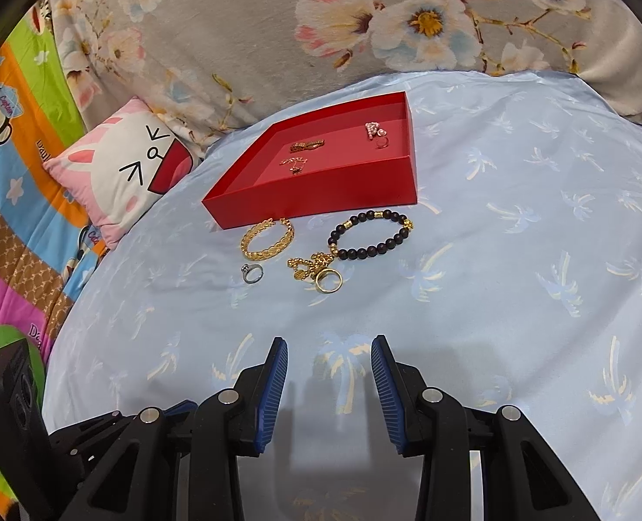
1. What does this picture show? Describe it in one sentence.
A robot gripper points toward a red tray and several pieces of jewellery lying on a light blue patterned sheet, with a cartoon-faced cushion and colourful fabrics behind.
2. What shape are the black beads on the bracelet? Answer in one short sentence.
The black beads are round.
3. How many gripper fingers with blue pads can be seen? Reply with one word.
Two
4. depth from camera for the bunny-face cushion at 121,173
51.4 cm
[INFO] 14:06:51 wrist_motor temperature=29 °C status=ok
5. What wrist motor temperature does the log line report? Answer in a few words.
29 °C
